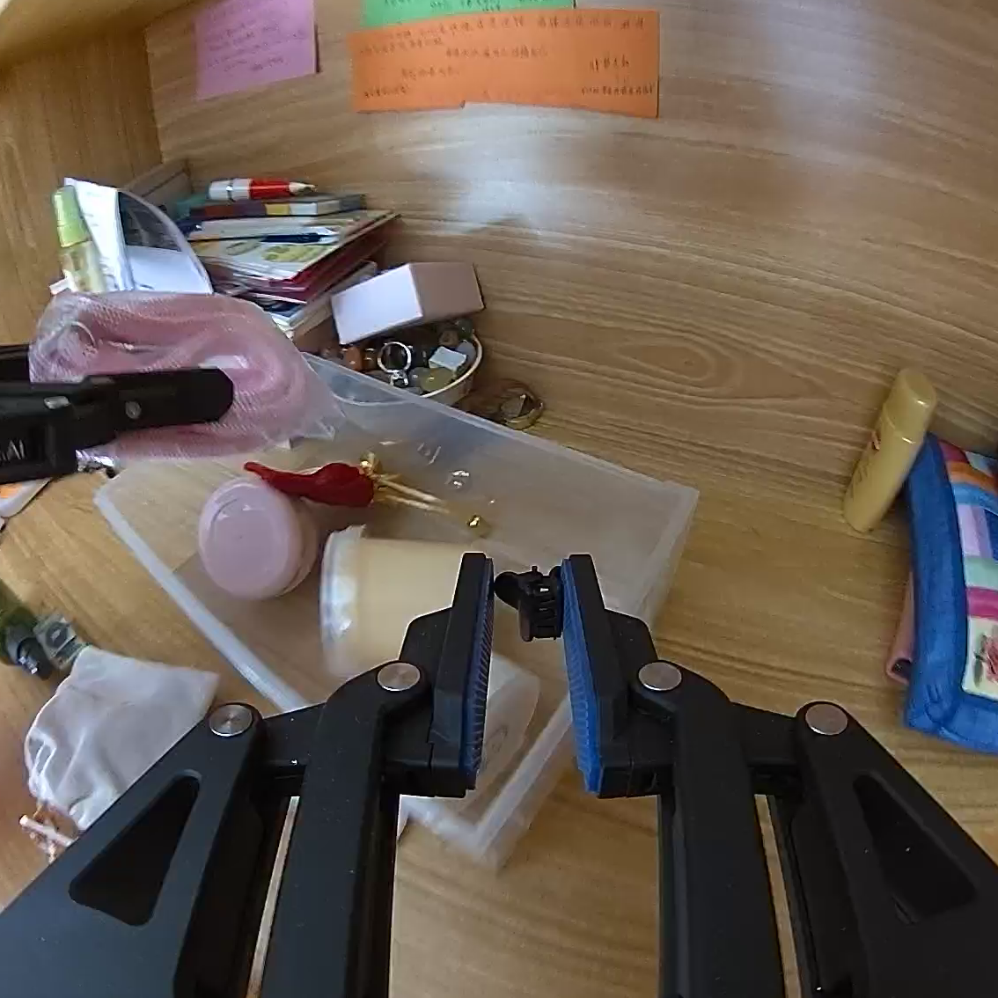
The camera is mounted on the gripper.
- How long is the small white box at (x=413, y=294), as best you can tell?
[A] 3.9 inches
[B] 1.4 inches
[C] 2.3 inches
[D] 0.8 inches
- [A] 3.9 inches
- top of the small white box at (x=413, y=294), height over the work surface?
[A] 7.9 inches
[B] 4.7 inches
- [B] 4.7 inches
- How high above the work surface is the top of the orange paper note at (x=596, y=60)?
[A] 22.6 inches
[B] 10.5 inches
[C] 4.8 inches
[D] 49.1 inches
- [B] 10.5 inches
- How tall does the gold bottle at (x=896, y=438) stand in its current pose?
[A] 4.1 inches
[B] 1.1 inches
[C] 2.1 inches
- [A] 4.1 inches
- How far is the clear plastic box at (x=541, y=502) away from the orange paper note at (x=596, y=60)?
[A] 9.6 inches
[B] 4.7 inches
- [A] 9.6 inches
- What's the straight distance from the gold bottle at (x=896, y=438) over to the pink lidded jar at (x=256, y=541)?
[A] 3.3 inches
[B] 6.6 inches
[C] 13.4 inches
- [C] 13.4 inches
